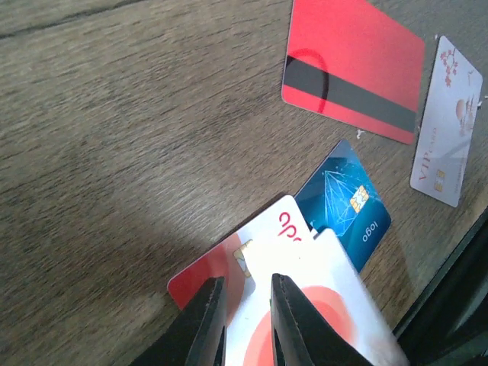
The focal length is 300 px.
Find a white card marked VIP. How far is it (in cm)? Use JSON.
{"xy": [450, 123], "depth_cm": 17.1}
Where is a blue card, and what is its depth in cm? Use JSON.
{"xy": [343, 201], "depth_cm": 12.8}
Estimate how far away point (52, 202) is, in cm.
7.5
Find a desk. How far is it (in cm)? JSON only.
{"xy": [115, 152], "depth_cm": 8.2}
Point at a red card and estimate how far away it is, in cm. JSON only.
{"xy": [354, 64], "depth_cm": 12.8}
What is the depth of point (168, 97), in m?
0.088
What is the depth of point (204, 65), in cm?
9.3
